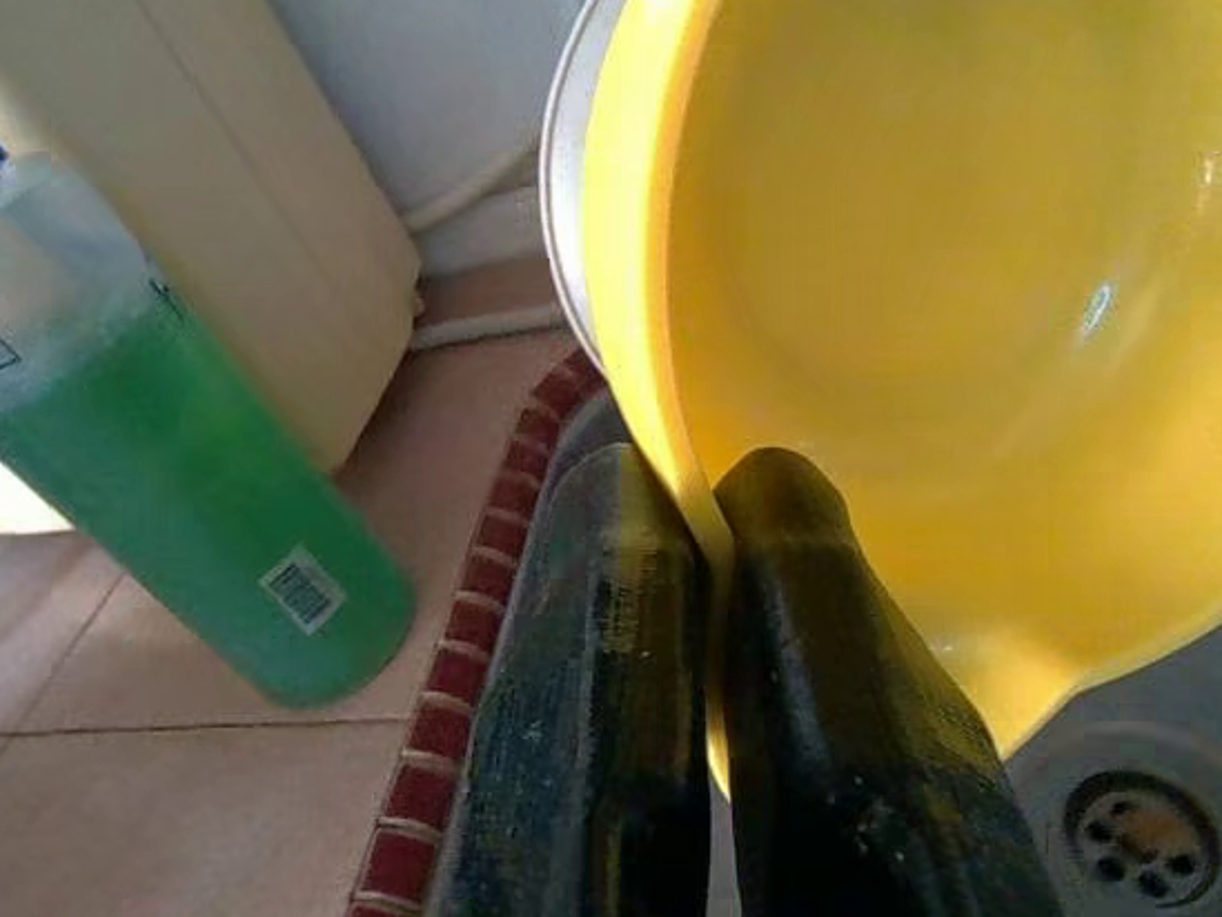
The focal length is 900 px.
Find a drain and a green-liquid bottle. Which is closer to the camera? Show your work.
Drain: pixel (1134, 840), depth ~ 32.4 cm
Green-liquid bottle: pixel (154, 459), depth ~ 22.7 cm
Depths: 22.7 < 32.4
Closer to the camera: green-liquid bottle
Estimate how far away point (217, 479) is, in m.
0.240
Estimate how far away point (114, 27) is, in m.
0.277
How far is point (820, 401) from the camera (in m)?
0.135
